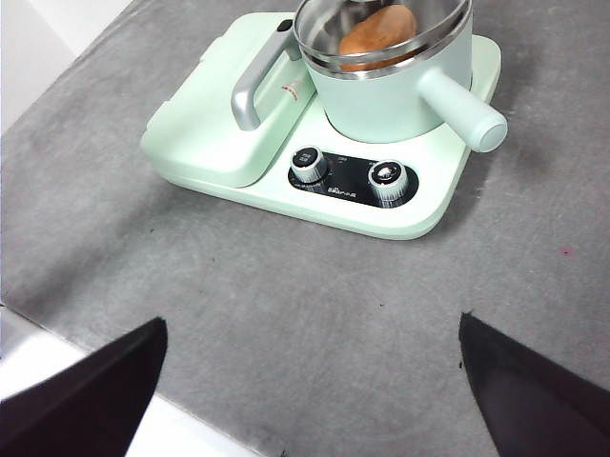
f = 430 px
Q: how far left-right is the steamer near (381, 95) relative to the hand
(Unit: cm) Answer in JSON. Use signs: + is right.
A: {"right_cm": 5.9}
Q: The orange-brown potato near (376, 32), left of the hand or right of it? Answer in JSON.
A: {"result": "right"}
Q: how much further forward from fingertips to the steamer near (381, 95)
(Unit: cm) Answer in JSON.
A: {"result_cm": 28.4}
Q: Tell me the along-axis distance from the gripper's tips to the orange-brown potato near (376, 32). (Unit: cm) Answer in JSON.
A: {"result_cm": 31.9}
